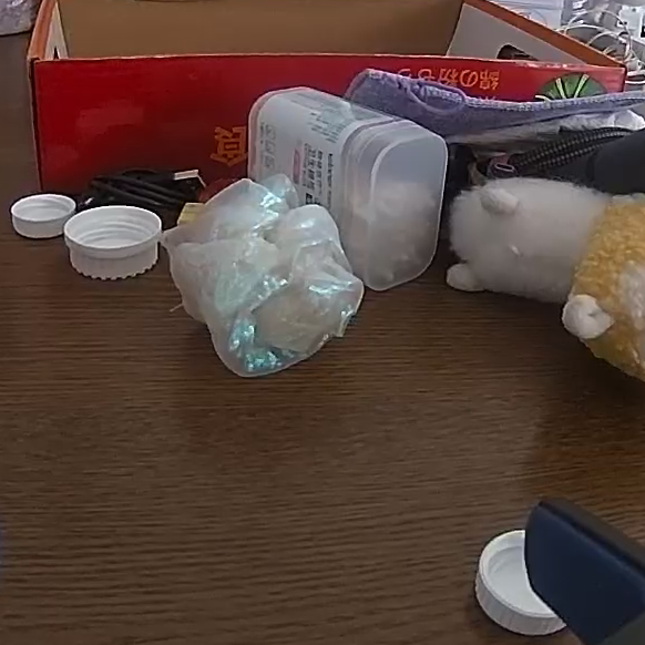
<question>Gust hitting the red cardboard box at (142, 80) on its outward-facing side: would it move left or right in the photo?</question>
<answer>right</answer>
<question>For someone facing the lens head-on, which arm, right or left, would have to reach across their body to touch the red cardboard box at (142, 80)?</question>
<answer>left</answer>
